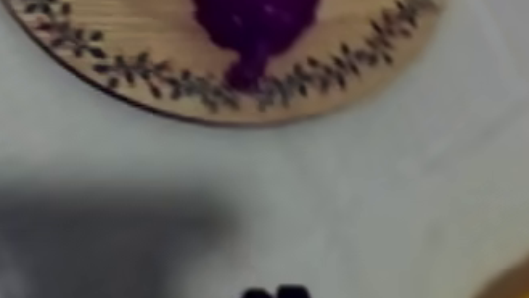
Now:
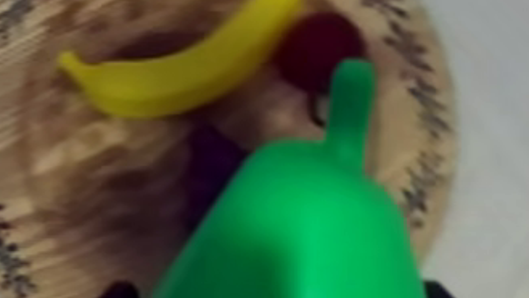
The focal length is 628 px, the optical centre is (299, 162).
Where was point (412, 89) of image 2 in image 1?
out of view
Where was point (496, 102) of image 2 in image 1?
out of view
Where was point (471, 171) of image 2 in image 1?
[452, 24]
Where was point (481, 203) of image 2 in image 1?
[456, 54]
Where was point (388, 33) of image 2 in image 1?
out of view
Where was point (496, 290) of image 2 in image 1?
[456, 138]
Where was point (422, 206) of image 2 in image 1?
[409, 19]
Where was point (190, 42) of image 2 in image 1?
out of view
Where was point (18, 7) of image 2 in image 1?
out of view
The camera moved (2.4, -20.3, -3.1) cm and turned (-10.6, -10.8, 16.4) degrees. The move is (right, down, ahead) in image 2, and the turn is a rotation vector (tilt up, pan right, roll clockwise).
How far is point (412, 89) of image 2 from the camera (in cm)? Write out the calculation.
Same point in image 1: out of view, so can't triangulate
Depth by eye ≈ 37.0 cm
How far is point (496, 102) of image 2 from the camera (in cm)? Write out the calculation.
Same point in image 1: out of view, so can't triangulate
Depth by eye ≈ 39.0 cm
